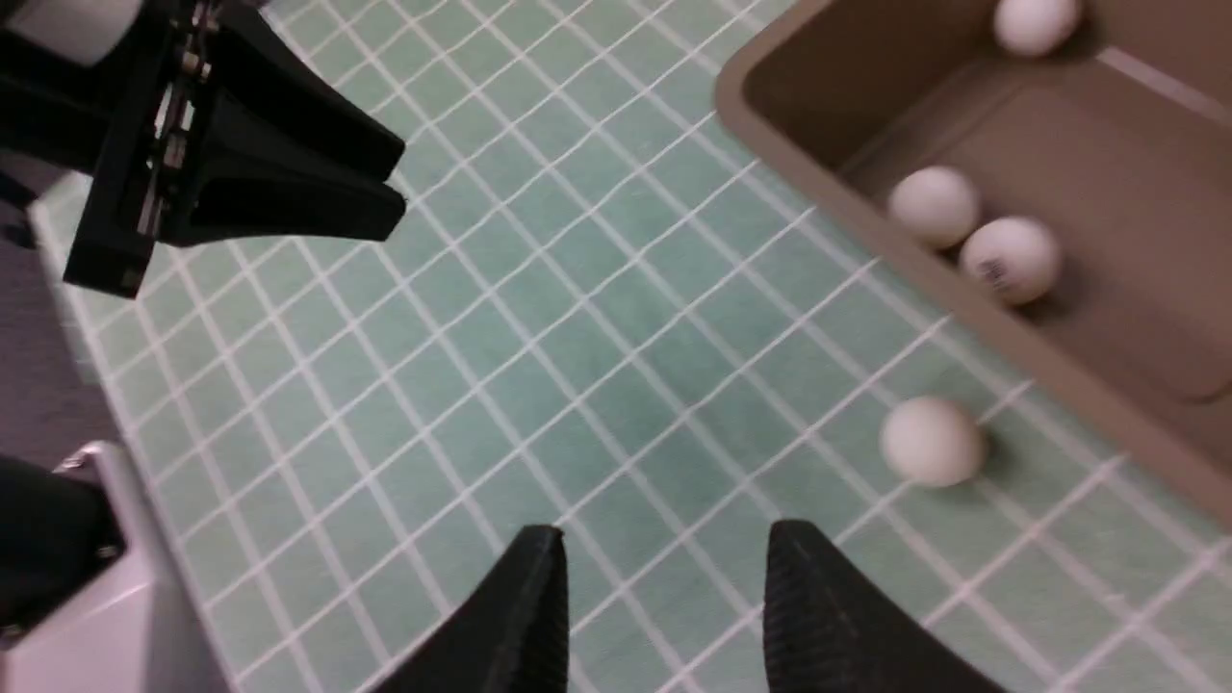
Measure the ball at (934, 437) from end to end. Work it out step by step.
Physical size: about 3.8 cm
Opposite edges: (919, 483), (947, 401)
Size in the image = sqrt((947 - 919)^2 + (483 - 401)^2) = 87 px
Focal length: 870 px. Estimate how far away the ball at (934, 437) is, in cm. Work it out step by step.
Depth = focal length * physical size / size in the image = 870 * 3.8 / 87 = 38.0 cm
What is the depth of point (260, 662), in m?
0.457
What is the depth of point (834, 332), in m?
0.453
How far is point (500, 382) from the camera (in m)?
0.493
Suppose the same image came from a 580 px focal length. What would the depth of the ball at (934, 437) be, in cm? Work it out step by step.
Depth = focal length * physical size / size in the image = 580 * 3.8 / 87 = 25.3 cm
